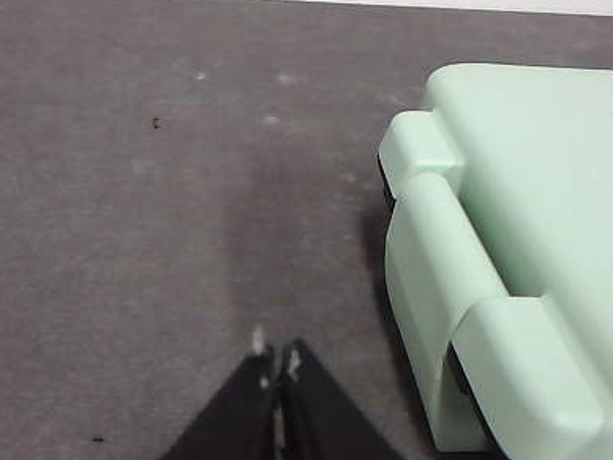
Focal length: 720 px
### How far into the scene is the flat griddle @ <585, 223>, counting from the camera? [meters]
0.234 meters

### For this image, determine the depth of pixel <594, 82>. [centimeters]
33.6 centimeters

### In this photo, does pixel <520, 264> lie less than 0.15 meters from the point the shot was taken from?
no

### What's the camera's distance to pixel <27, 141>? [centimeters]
40.9 centimeters

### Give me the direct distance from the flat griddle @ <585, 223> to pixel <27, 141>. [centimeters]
31.0 centimeters

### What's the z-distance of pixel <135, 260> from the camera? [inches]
13.1 inches

